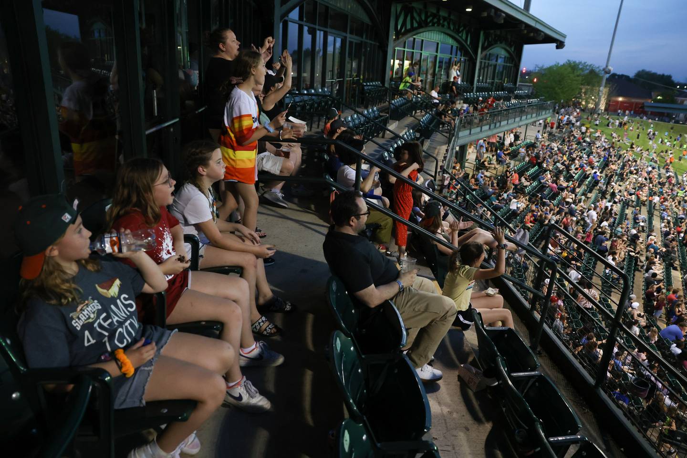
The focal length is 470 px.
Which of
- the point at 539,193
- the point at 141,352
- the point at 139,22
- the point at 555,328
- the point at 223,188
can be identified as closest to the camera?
the point at 141,352

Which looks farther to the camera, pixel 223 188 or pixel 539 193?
pixel 539 193

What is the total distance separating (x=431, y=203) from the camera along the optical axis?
5629 millimetres

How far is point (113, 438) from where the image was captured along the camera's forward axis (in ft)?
5.66

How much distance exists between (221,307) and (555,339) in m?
3.74

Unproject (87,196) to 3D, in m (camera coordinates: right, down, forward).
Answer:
(-1.70, -0.21, 3.15)

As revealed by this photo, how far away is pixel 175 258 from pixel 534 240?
16011 millimetres

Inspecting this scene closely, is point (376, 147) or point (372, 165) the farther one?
point (376, 147)

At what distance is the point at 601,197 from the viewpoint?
108ft

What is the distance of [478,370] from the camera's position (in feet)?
11.9

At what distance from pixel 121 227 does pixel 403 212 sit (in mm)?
3949

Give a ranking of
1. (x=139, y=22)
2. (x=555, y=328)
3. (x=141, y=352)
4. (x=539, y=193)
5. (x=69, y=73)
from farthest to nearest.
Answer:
(x=539, y=193), (x=555, y=328), (x=139, y=22), (x=69, y=73), (x=141, y=352)

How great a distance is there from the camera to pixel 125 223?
229 centimetres

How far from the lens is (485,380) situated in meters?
3.53

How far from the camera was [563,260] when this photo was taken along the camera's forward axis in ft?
18.0

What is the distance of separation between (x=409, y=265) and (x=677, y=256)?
27330 mm

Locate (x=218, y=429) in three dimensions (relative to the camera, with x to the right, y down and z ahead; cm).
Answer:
(-68, 110, 259)

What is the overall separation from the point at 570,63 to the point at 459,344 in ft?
261

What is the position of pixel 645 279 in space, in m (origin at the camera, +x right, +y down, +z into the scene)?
(12.38, 2.06, 19.44)

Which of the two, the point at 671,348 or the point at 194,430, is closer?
the point at 194,430

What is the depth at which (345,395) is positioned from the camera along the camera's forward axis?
6.97 ft

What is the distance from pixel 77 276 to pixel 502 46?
115 ft

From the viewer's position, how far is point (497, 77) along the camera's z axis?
3422cm
